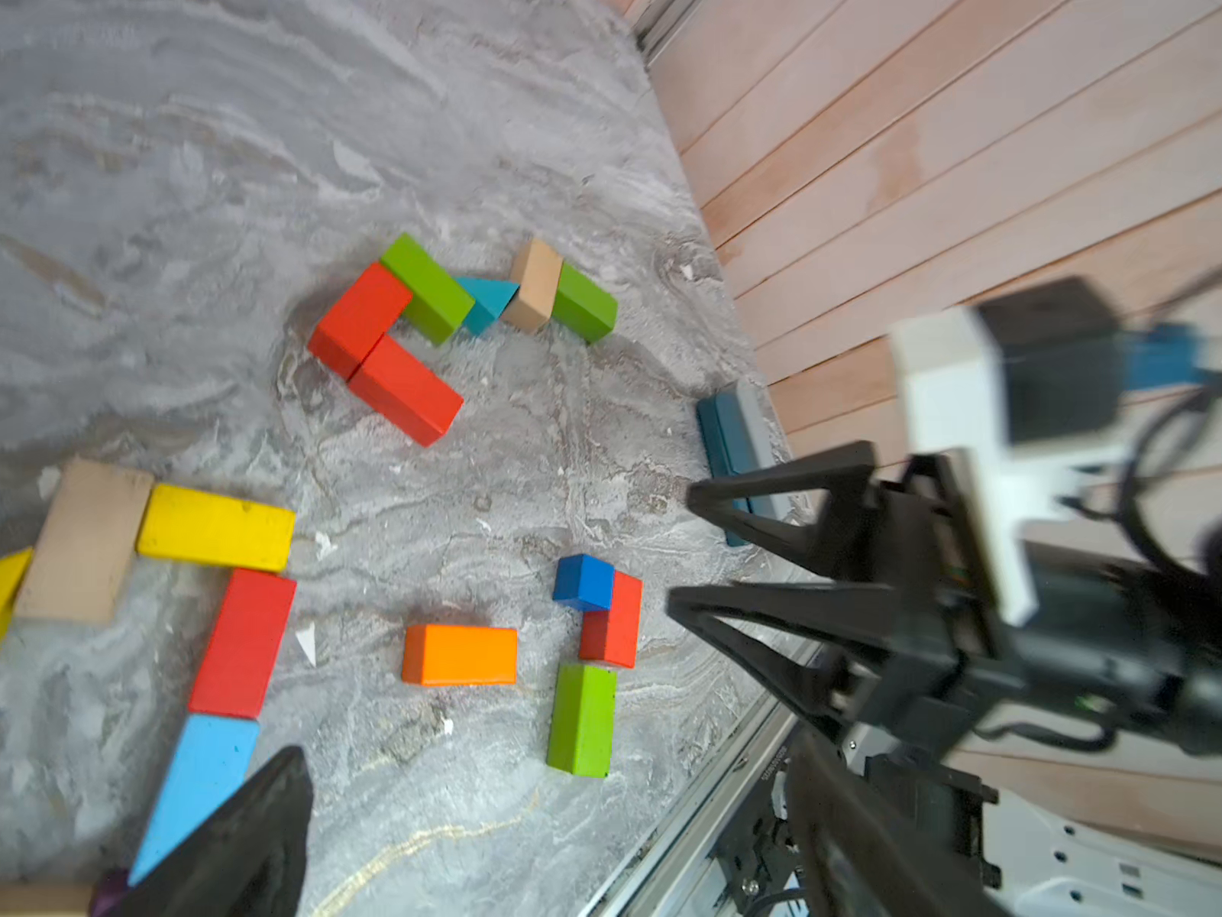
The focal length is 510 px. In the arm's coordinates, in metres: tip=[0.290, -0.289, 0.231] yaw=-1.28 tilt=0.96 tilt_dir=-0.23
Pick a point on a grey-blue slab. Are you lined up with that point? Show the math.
Grey-blue slab: pixel (731, 445)
Going straight down, the gripper lands at: (302, 691)
Gap right in the picture ≈ 0.350 m
Gap up in the picture ≈ 0.194 m
Picture right, in the arm's axes = (cos(yaw), sin(yaw)) = (cos(-1.28), sin(-1.28)) = (0.287, -0.958)
Picture up, in the arm's axes = (-sin(yaw), cos(yaw)) = (0.958, 0.287)
Move = gap right × picture right + gap up × picture up = 0.350 × (0.287, -0.958) + 0.194 × (0.958, 0.287) = (0.286, -0.280) m
Target = tip + move = (0.290, -0.289) + (0.286, -0.280) = (0.576, -0.569) m
Length of the move = √(0.286² + (-0.280)²) = 0.400 m
Lined up (within 0.02 m)? 0.400 ≥ 0.02, so no
